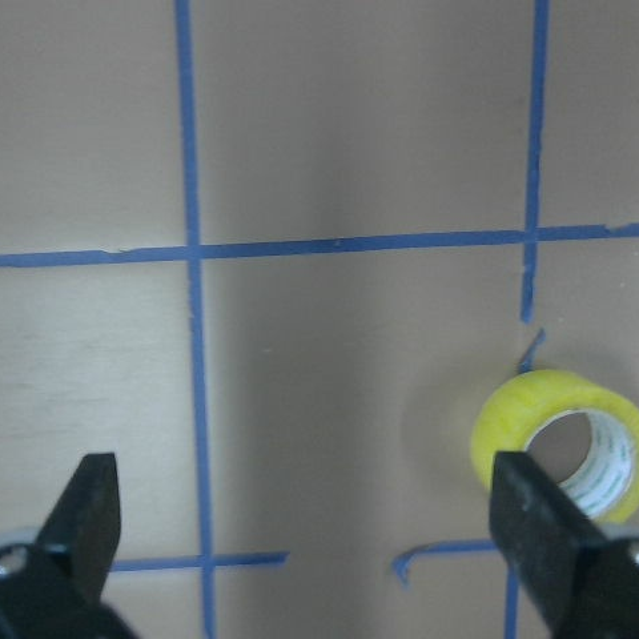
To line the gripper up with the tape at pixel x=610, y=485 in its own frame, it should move 9.2 inches to the right and 5.5 inches down.
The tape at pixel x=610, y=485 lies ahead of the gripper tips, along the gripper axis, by 10.6 inches.
